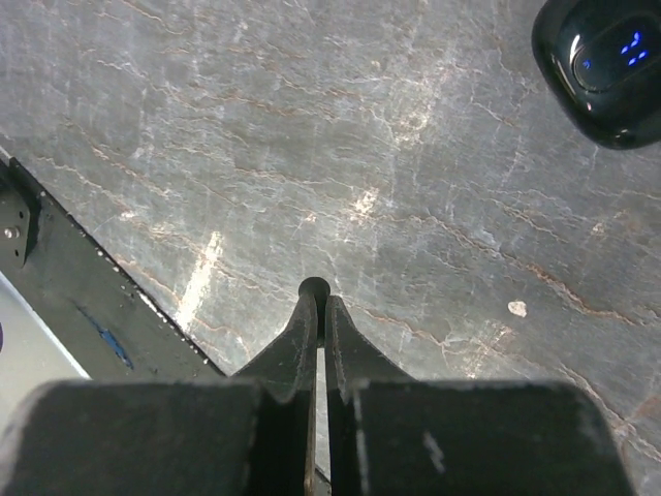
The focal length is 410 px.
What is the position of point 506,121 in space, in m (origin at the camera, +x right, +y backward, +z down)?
(0.064, -0.144, -0.046)

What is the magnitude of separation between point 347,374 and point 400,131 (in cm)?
11.5

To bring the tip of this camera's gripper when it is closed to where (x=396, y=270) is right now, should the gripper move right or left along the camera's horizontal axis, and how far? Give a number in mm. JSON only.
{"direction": "right", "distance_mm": 32}

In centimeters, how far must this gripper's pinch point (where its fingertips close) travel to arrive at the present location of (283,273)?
6.6

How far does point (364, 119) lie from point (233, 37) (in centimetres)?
8.0

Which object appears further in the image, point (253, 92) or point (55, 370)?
point (55, 370)

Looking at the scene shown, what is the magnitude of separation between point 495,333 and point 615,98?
93 mm

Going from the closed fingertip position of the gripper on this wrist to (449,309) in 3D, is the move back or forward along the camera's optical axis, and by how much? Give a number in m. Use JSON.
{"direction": "forward", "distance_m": 0.022}

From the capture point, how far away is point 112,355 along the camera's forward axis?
1.015 ft

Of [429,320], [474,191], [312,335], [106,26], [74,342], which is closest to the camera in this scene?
[312,335]

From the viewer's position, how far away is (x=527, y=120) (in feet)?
0.463

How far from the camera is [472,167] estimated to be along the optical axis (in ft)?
0.504

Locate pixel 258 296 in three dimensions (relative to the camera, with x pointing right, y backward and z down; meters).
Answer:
(-0.039, -0.224, 0.026)

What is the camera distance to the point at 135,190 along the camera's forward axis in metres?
0.255

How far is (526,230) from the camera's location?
14.9cm

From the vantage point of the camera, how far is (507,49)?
0.139 m

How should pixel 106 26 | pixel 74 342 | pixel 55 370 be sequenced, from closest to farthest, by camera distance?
pixel 106 26 → pixel 74 342 → pixel 55 370

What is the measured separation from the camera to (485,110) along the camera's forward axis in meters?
0.147

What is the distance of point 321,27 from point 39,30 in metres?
0.220

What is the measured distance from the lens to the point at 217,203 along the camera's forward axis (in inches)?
8.77

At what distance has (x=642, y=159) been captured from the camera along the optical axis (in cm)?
12.8

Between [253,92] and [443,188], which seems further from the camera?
[253,92]

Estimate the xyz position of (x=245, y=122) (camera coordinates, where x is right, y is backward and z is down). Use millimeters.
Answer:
(-42, -201, -63)

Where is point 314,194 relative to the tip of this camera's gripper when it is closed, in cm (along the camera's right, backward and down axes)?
(-0.5, -4.2, -4.6)

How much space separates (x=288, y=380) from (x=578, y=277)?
0.120m

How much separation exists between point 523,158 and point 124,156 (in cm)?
22.8

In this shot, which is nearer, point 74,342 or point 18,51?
point 18,51
